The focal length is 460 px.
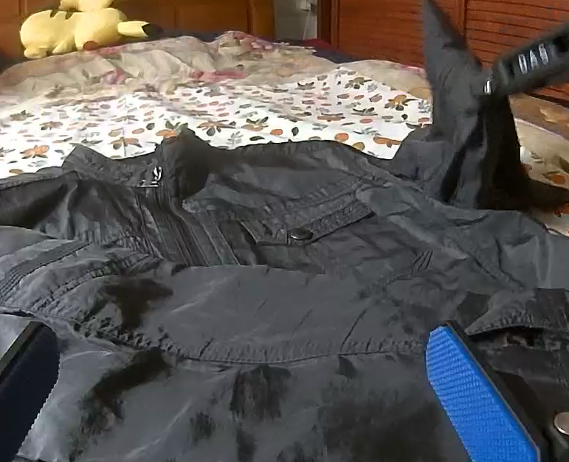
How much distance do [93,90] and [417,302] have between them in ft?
3.504

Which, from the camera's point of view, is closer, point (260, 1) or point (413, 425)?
point (413, 425)

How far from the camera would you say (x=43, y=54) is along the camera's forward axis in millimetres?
1310

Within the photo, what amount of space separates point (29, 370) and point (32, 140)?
68.0 cm

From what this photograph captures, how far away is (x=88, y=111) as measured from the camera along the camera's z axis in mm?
814

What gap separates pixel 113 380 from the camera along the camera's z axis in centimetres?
19.8

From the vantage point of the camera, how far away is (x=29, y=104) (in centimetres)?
93.5

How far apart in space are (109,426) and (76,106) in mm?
864

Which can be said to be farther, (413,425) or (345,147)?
(345,147)

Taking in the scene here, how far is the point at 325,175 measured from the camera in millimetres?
457

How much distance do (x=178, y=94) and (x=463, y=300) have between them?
32.36 inches

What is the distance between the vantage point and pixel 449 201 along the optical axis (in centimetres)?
38.4

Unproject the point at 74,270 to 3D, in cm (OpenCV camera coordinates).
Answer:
(-13.8, 2.8, 27.7)

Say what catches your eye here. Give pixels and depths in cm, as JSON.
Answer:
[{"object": "plush toy", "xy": [80, 27], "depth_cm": 137.0}, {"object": "jacket", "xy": [246, 337], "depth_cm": 24.8}, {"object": "bedsheet", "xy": [112, 124], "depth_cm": 73.8}]

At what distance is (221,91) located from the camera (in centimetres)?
95.7

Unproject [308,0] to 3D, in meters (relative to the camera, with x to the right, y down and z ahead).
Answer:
(0.131, -1.101, 1.981)

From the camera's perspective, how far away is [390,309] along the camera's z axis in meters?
0.244

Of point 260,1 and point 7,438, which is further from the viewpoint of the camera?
point 260,1
